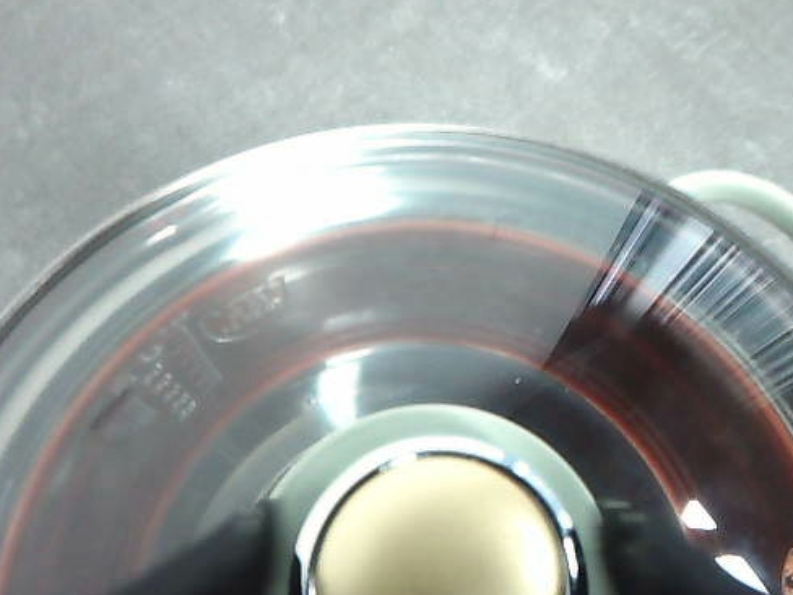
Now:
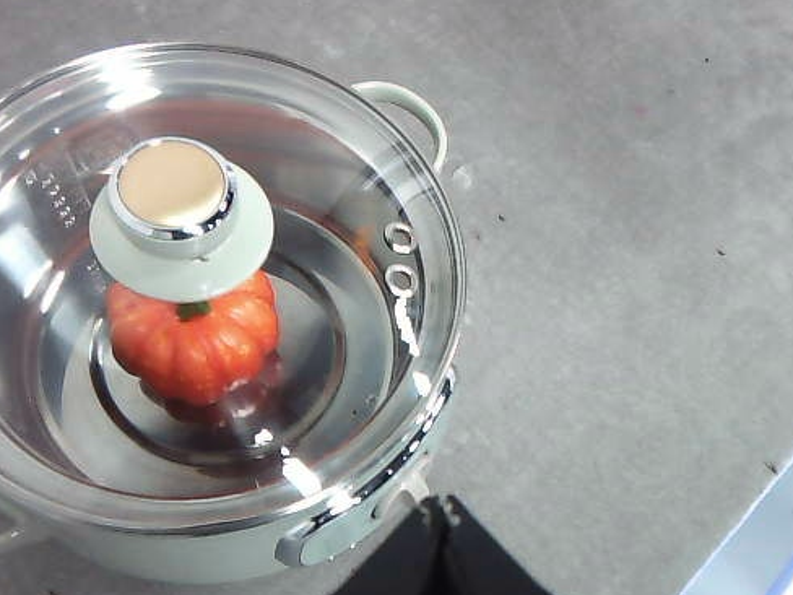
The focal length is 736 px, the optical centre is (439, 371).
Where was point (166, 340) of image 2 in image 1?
out of view
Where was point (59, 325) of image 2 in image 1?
hidden
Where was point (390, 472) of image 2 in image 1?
out of view
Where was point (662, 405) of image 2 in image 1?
out of view
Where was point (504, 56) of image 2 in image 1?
out of view
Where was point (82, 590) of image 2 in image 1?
out of view
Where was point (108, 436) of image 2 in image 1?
out of view
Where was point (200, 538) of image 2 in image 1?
out of view
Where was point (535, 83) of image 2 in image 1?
out of view
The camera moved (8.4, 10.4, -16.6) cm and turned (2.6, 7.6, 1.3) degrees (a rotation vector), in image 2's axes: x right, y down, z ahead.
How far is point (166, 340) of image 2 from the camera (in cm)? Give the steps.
In image 1: out of view, so can't triangulate
Depth ≈ 35.1 cm
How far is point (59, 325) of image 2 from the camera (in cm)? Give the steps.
In image 1: hidden, so can't triangulate
Depth ≈ 40.0 cm
